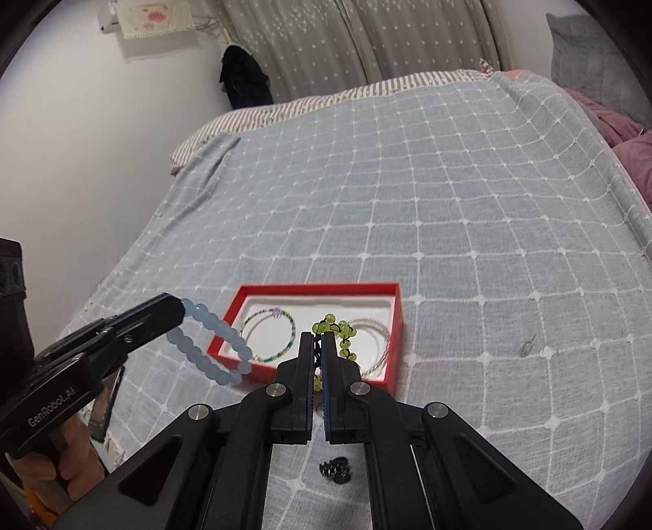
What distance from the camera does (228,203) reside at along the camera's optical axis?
2.249ft

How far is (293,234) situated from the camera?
440mm

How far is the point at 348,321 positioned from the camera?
23.2 cm

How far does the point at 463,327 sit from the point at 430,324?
0.119 ft

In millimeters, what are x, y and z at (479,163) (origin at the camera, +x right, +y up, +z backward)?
(356, 249, -432)

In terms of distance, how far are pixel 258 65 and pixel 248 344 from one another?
266.6 centimetres

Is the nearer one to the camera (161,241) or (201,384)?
(201,384)

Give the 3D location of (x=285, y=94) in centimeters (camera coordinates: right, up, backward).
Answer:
(-34.8, 184.1, -205.9)

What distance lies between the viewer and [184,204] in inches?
31.62

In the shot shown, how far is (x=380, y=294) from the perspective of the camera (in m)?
0.23

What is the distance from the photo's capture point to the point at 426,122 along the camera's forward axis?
1.853 ft

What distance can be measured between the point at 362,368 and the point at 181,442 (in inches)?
6.39

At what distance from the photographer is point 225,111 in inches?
77.16

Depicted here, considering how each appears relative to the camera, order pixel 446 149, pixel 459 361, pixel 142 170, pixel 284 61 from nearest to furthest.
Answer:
1. pixel 459 361
2. pixel 446 149
3. pixel 142 170
4. pixel 284 61

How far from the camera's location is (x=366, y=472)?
0.16 meters

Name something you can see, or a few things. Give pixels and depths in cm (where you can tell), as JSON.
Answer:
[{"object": "thin pale bangle", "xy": [381, 351]}, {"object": "red jewelry box", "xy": [394, 296], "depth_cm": 22.7}, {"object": "small metal pin", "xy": [528, 345], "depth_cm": 17.9}, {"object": "green bead bracelet", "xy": [340, 332]}, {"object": "thin beaded bracelet", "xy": [269, 334]}]

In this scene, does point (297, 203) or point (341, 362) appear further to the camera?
point (297, 203)

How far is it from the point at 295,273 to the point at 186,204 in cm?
68.0
